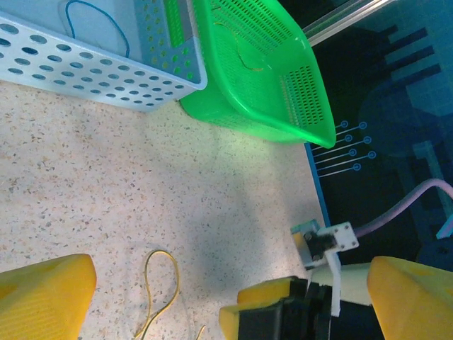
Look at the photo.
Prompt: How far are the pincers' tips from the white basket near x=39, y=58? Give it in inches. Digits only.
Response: 7.7

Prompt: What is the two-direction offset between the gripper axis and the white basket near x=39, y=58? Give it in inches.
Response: 5.2 to the left, then 2.2 up

